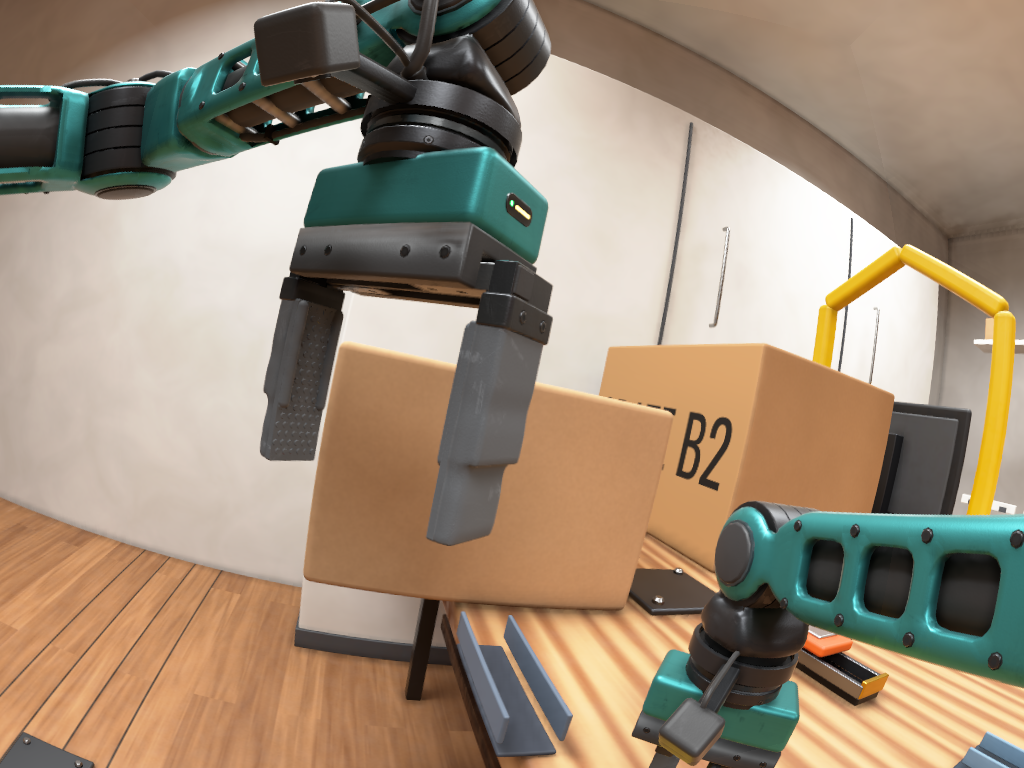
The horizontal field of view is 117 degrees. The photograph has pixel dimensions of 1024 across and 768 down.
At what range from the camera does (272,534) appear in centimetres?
191.5

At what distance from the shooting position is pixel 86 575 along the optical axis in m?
1.35

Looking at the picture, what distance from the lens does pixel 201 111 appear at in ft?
0.75

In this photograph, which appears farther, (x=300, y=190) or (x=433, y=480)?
(x=300, y=190)

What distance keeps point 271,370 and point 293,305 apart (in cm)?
3.2

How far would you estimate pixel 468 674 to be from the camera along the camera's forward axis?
1.417 ft

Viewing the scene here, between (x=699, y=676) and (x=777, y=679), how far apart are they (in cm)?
4.7

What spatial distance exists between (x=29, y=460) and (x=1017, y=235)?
21.872ft

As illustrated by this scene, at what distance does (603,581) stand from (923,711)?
19.35 inches

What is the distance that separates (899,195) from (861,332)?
191.6 centimetres

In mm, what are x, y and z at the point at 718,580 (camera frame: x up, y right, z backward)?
(-114, 120, -260)

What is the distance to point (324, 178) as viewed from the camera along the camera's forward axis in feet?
0.64

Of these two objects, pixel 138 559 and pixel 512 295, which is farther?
pixel 138 559

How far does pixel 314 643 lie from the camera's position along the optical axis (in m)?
1.51

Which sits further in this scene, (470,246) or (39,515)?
(39,515)

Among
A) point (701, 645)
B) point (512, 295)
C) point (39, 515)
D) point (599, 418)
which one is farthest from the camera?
point (39, 515)

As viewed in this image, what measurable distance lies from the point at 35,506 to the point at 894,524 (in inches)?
112.24

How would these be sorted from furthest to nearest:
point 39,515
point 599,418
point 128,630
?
point 39,515
point 128,630
point 599,418

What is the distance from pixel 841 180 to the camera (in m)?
2.71

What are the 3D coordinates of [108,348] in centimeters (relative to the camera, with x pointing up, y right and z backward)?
(15.3, -174.2, -167.0)

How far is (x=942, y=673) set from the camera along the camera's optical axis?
46.4 centimetres

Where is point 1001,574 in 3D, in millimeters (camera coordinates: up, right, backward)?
(-59, 151, -94)

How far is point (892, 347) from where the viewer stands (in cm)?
225.4
